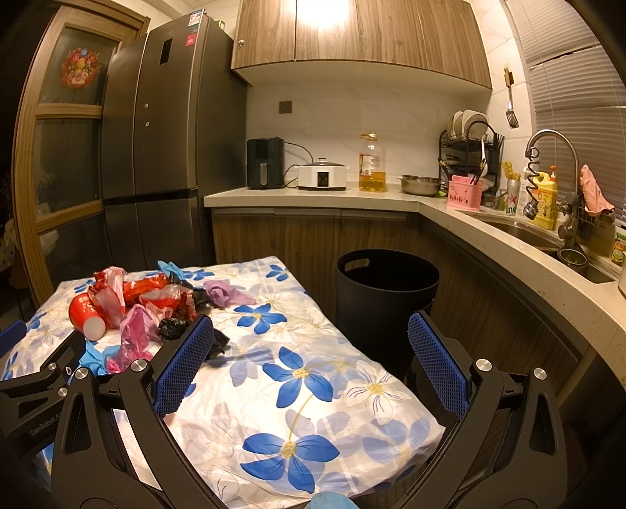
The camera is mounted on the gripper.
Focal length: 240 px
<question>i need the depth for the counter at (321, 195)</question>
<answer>0.984 metres</answer>
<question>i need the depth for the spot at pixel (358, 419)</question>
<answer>0.229 metres</answer>
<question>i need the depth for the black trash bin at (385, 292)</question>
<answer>0.376 metres</answer>
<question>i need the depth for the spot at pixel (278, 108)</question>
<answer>1.377 metres</answer>
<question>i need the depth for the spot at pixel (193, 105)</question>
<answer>0.811 metres</answer>
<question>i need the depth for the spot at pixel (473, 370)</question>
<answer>0.063 metres</answer>
